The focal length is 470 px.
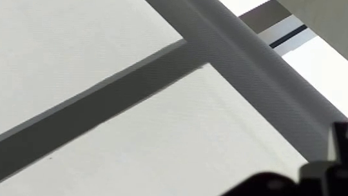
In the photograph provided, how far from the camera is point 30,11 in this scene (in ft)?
2.277

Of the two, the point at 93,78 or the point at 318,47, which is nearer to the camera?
the point at 93,78

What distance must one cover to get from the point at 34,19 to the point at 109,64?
0.406 feet

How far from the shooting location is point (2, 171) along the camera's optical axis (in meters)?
0.553

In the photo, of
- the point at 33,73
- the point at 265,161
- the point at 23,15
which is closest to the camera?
the point at 265,161

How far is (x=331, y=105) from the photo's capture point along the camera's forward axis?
0.604m

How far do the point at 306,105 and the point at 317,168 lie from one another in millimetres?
488

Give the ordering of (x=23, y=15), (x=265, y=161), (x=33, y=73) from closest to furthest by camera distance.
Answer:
(x=265, y=161), (x=33, y=73), (x=23, y=15)

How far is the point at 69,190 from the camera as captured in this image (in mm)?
547

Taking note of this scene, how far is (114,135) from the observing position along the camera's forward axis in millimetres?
587

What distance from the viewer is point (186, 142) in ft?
1.932

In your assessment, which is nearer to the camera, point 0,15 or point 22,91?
point 22,91

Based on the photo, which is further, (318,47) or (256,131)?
(318,47)

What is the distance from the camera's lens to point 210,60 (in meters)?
0.656

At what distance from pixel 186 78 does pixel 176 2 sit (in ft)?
0.445

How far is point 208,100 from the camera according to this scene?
2.046ft

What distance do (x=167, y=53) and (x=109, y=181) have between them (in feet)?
0.648

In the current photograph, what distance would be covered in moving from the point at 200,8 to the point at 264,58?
12.4 cm

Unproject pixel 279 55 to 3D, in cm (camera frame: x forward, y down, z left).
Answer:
(72.8, -6.7, -16.5)

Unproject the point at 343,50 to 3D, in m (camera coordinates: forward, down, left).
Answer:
(0.510, -0.054, -0.190)

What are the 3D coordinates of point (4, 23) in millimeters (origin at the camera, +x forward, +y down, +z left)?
(677, -97, 216)

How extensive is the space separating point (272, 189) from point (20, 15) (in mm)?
630

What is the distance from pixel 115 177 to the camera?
0.558 metres
